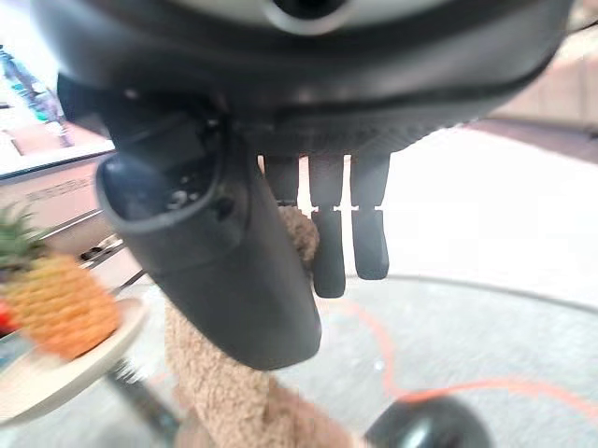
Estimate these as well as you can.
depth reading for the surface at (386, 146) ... 75 millimetres
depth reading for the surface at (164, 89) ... 49 millimetres
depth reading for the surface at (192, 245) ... 52 millimetres
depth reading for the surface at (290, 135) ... 62 millimetres
